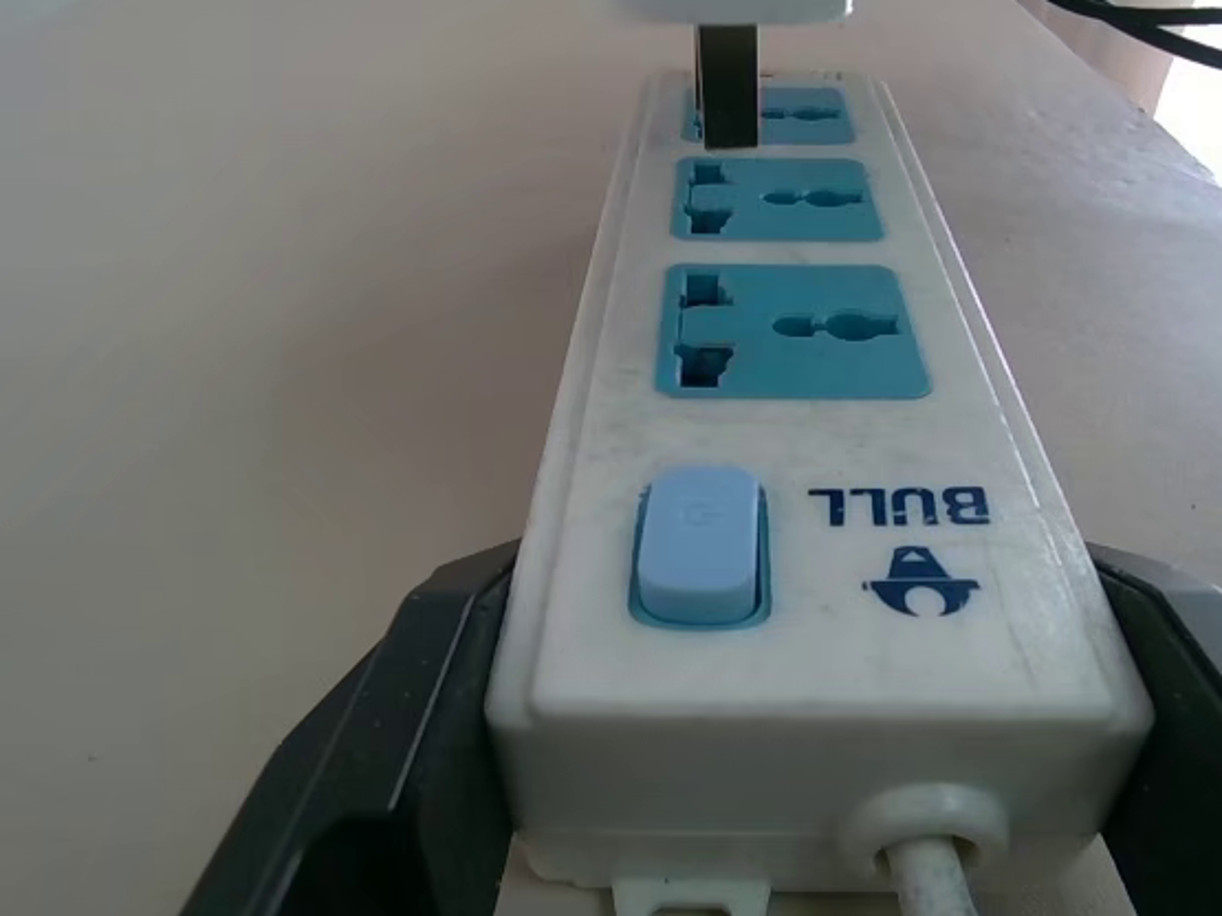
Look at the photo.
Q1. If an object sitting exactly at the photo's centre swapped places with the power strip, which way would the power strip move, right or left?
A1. left

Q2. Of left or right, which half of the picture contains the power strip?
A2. right

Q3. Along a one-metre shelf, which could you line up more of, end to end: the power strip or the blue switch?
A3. the blue switch

